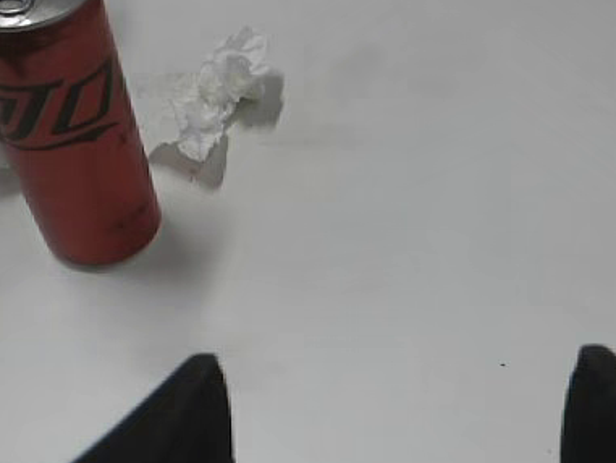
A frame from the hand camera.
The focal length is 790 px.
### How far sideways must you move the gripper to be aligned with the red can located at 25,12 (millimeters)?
left by 127

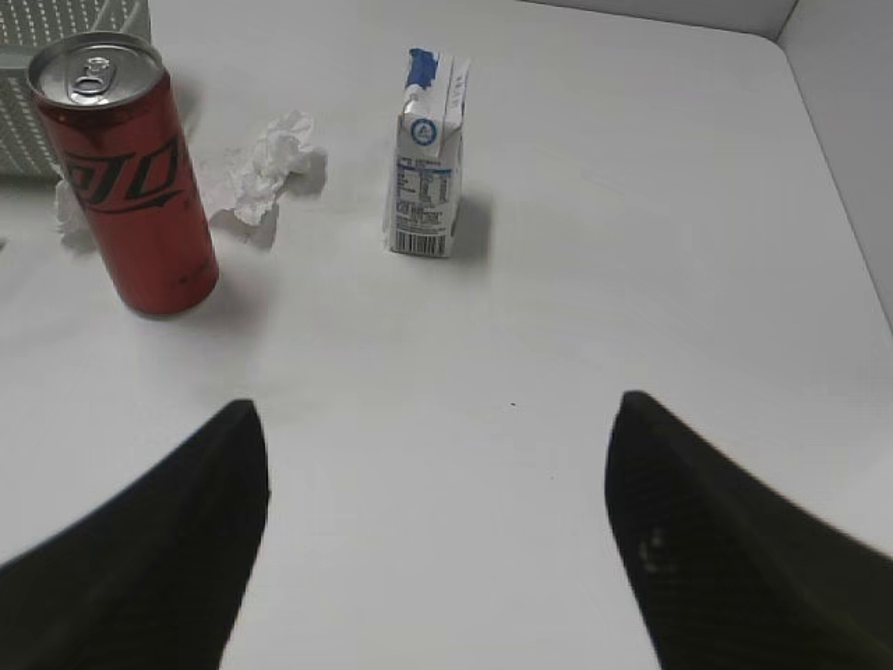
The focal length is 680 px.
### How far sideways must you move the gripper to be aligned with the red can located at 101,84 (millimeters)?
left by 134

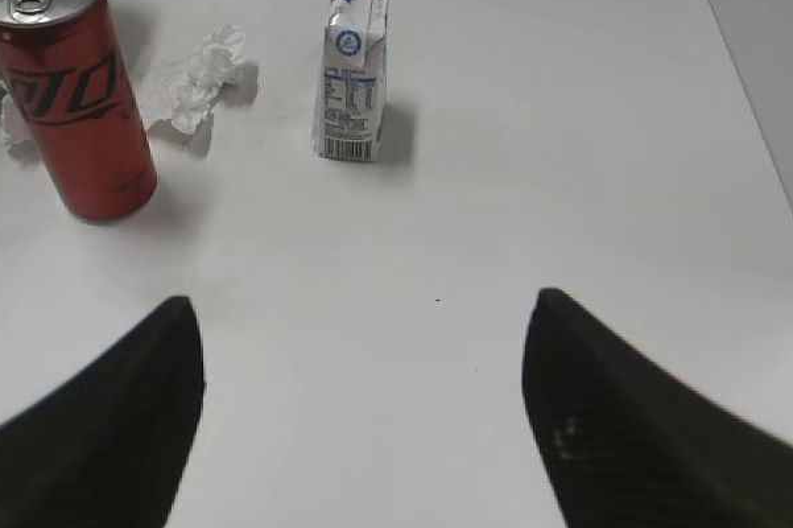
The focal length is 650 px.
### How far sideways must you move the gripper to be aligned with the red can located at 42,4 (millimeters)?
left by 134

